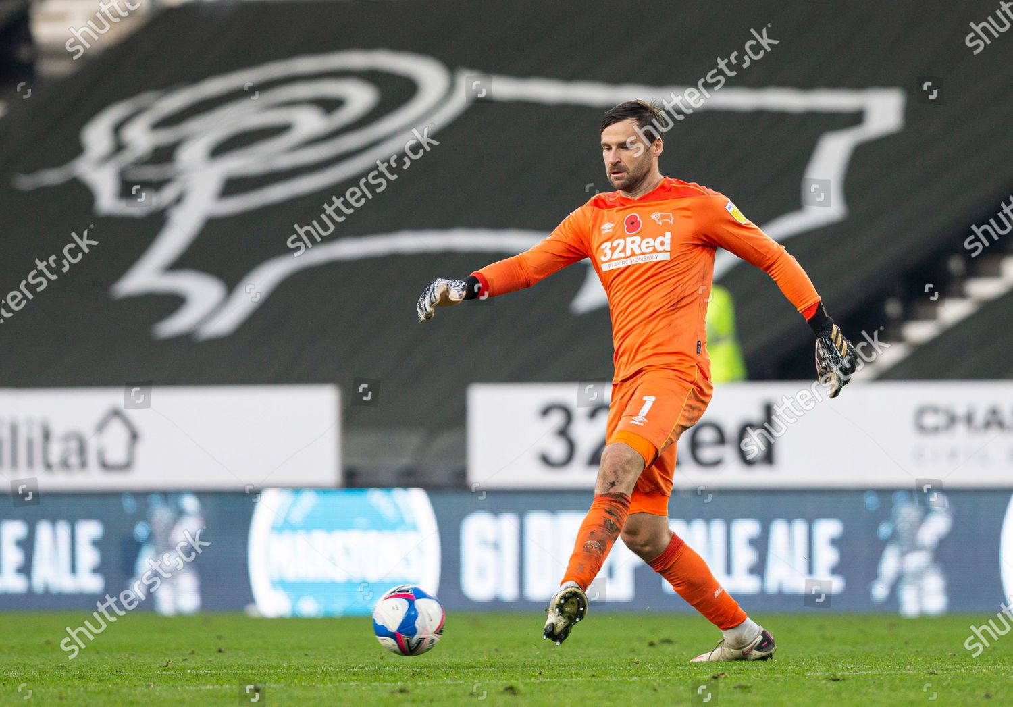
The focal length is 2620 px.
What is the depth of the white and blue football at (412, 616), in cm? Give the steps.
Edge pixels: (372, 620), (445, 620)
Real span ~ 29.2 cm
Span in the image = 445 - 372 = 73 px
Depth = focal length * real span / span in the image = 2620 * 29.2 / 73 = 1048.0 cm
